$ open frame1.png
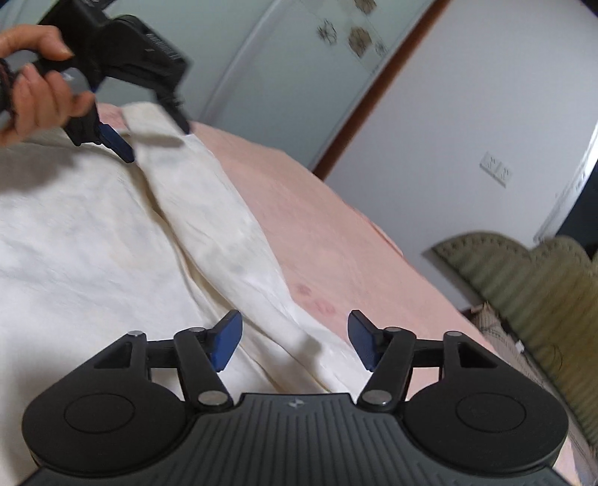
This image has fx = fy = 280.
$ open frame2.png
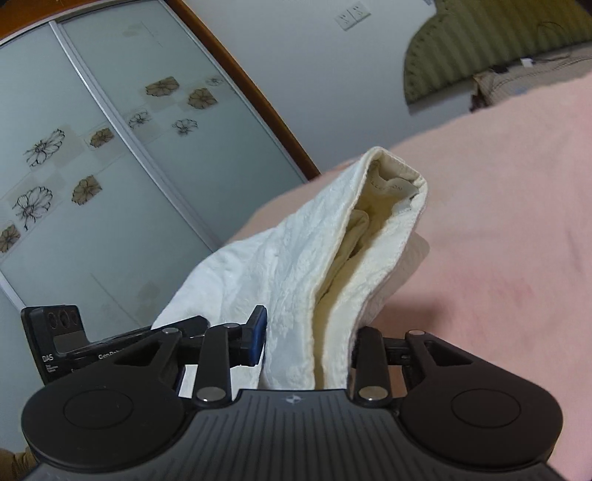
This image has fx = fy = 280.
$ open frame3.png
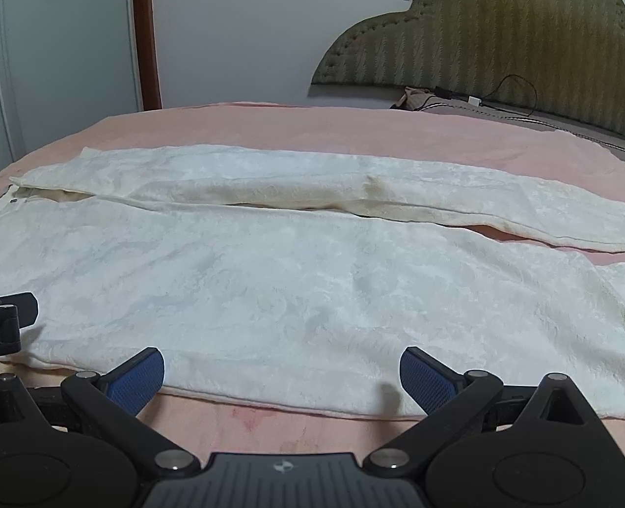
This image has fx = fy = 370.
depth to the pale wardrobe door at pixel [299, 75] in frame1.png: 1.065 metres
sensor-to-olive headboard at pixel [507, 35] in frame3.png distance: 1.208 metres
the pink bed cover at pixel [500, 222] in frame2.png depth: 0.234 metres
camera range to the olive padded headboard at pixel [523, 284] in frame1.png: 1.050 metres
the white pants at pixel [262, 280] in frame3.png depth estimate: 0.244 metres
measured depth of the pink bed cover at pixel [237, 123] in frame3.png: 0.646 metres
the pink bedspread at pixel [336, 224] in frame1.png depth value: 0.504 metres
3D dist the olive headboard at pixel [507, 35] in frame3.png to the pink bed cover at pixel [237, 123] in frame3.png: 1.314 metres
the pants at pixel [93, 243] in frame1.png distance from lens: 0.158 metres
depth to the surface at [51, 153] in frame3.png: 0.542 metres
